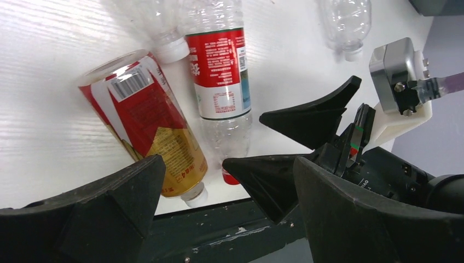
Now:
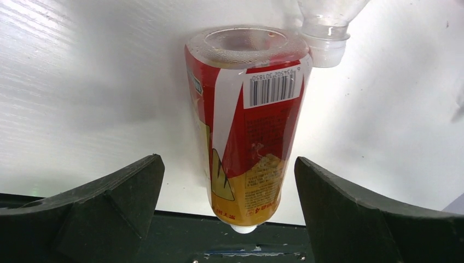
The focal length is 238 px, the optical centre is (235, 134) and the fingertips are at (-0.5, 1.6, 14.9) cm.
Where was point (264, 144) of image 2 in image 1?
[150, 121]
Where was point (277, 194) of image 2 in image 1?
[191, 156]
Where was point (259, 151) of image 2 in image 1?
[150, 127]
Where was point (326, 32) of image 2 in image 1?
[166, 39]
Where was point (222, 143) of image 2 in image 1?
[124, 133]
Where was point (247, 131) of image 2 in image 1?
[131, 116]
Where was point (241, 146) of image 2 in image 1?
[135, 129]
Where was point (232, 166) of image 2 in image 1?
[140, 146]
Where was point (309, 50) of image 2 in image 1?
[149, 53]
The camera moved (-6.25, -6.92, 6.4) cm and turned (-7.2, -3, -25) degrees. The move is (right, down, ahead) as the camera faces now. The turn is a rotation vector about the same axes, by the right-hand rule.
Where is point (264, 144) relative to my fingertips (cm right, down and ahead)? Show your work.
Match in image 1: (150, 121)
Lens distortion: small
Without the rotation = (150, 121) rotated by (7.2, 3, 25) degrees = (182, 59)
Disparity in y = 59 − 144 = -85 px
Pixels from centre = 59 − 134 = -75 px
Depth = (focal length × move down − pixels from centre × move ahead) / disparity = (238 × (-6.92) − (-75) × 6.4) / (-85) = (-1646.96 − (-480)) / (-85) = -1166.96 / (-85) = 13.7 cm
Right of the camera = (x − centre x) × depth / focal length = (264 − 235) × 13.7 / 238 = 1.7 cm
Down from the camera = (y − centre y) × depth / focal length = (144 − 134) × 13.7 / 238 = 0.6 cm
From the fingertips = (right, down, depth) − fingertips = (1.7, 0.6, 13.7) − (-0.5, 1.6, 14.9) = (2.2, -1.0, -1.2) cm
Would closing now pinch that exact spot? maybe
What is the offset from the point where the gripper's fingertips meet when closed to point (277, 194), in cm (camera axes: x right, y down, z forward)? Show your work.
Match in image 1: (191, 156)
Lens distortion: small
Without the rotation = (191, 156) rotated by (7.2, 3, 25) degrees = (205, 109)
Disparity in y = 109 − 194 = -85 px
Pixels from centre = 109 − 134 = -25 px
Depth = (focal length × move down − pixels from centre × move ahead) / disparity = (238 × (-6.92) − (-25) × 6.4) / (-85) = (-1646.96 − (-160)) / (-85) = -1486.96 / (-85) = 17.5 cm
Right of the camera = (x − centre x) × depth / focal length = (277 − 235) × 17.5 / 238 = 3.1 cm
Down from the camera = (y − centre y) × depth / focal length = (194 − 134) × 17.5 / 238 = 4.4 cm
From the fingertips = (right, down, depth) − fingertips = (3.1, 4.4, 17.5) − (-0.5, 1.6, 14.9) = (3.6, 2.8, 2.6) cm
Would closing now pinch that exact spot? no
